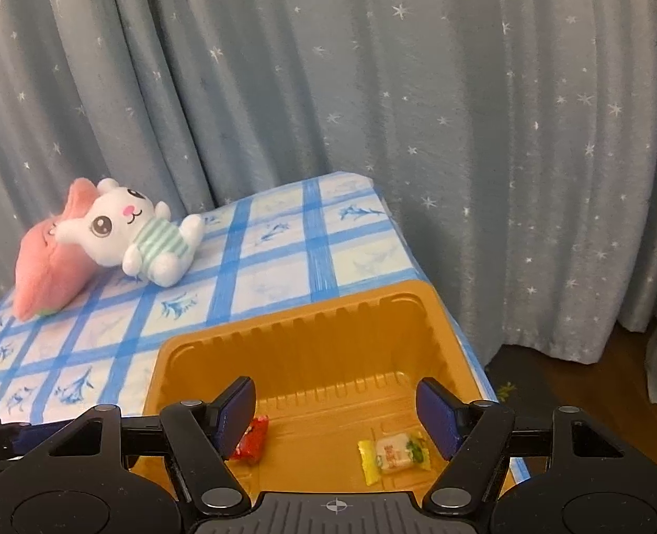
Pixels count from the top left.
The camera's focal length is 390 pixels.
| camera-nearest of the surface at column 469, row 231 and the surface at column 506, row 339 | the surface at column 469, row 231 |
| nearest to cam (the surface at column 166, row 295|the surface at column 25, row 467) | the surface at column 25, row 467 |
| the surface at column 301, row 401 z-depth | 11.6 in |
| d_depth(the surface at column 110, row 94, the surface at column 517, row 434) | 17.8 in |
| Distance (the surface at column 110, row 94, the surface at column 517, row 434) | 27.1 in |
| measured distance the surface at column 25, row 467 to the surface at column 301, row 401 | 10.1 in |
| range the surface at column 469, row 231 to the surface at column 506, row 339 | 20.6 in |
